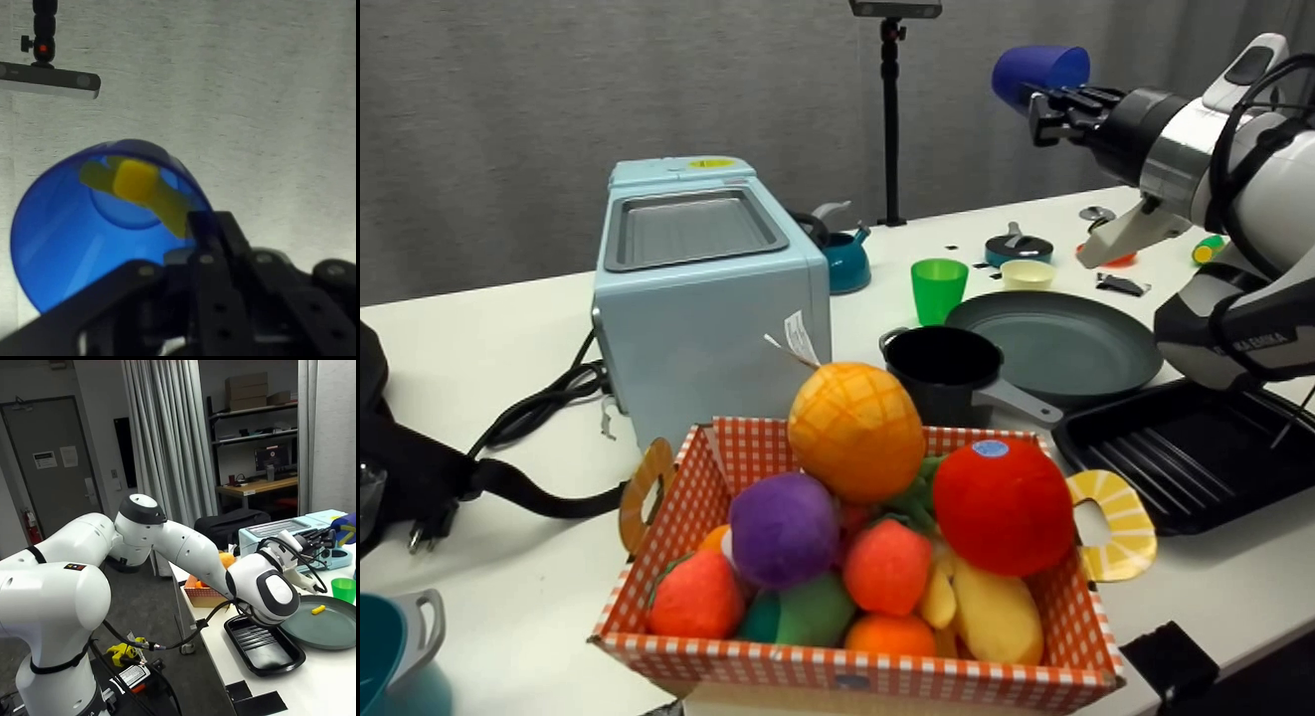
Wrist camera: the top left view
Is the translucent blue cup at (78, 248) nearer than 13 cm to the camera or not?
[A] Yes
[B] No
B

Is the point at (59, 295) nearer than 8.5 cm to the camera or not?
[A] Yes
[B] No
B

Is the point at (2, 140) nearer than 70 cm to the camera or not?
[A] No
[B] Yes
A

Is the point at (314, 156) nearer than 270 cm to the camera or not?
[A] No
[B] Yes
B

Is the point at (257, 234) nearer than 260 cm to the camera or not?
[A] Yes
[B] No
A

Is the point at (105, 343) nearer than 7 cm to the camera or not?
[A] No
[B] Yes
A

